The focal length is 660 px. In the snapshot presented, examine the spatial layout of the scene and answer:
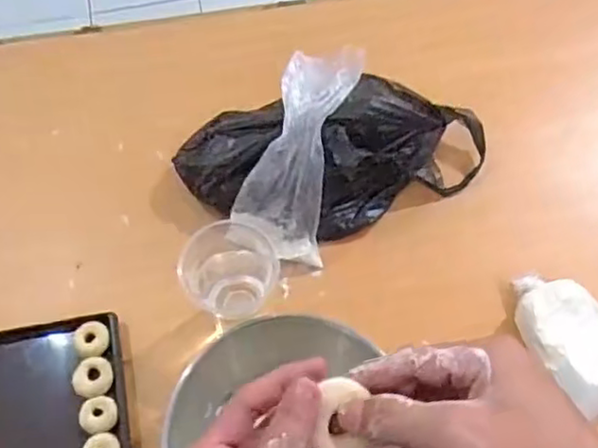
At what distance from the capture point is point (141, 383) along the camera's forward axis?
68.3cm

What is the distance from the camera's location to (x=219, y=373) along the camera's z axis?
62.4 cm

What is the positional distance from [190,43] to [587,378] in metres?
0.631

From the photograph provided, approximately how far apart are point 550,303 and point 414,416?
0.423 m

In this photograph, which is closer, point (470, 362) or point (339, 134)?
point (470, 362)

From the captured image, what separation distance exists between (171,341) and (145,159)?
0.766 feet

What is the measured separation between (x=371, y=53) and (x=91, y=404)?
1.893 feet

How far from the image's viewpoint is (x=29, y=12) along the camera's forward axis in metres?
1.893

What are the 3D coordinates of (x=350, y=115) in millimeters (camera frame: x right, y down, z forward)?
(52, -110, 666)

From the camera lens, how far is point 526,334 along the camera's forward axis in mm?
659

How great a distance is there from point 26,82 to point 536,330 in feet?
2.124

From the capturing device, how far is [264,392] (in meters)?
0.339

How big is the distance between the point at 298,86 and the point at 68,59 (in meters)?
0.339

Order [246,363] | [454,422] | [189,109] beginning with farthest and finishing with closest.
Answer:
[189,109]
[246,363]
[454,422]

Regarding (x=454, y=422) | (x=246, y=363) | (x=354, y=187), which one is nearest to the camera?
(x=454, y=422)

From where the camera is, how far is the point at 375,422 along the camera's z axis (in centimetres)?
30.3

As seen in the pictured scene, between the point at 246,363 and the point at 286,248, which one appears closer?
the point at 246,363

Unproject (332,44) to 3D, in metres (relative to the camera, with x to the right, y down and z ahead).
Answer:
(0.046, -0.248, 0.909)

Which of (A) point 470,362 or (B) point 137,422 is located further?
(B) point 137,422

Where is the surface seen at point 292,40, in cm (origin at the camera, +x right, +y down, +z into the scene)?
(-0.8, -25.2, 90.0)

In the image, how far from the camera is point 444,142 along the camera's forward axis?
2.528 ft

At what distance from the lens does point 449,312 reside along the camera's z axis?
30.48 inches

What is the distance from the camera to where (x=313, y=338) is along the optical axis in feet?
2.064
